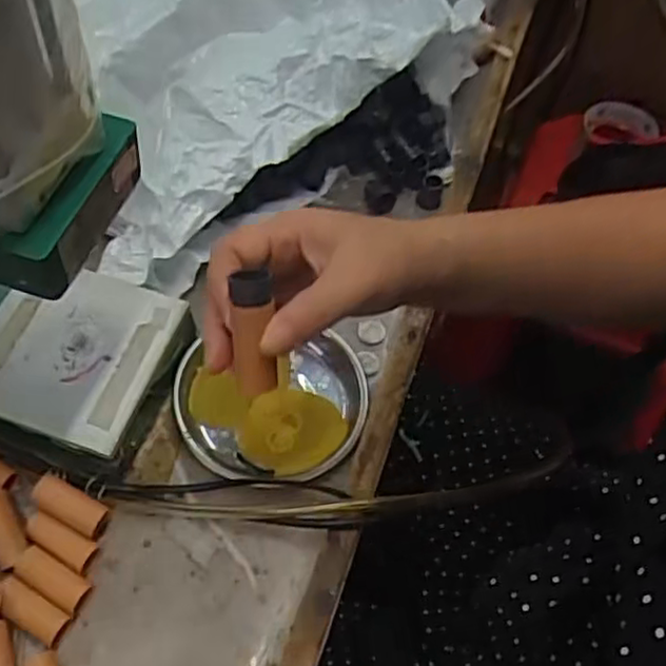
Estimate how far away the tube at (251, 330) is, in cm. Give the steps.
Edge pixels: (249, 268), (255, 397)
Real size ≈ 6.0 cm
Apparent size = √((255 − 249)² + (397 − 268)²) = 129 px
Focal length ≈ 730 px
Depth = focal length × real size ÷ apparent size = 730 × 6.0 ÷ 129 = 34.0 cm
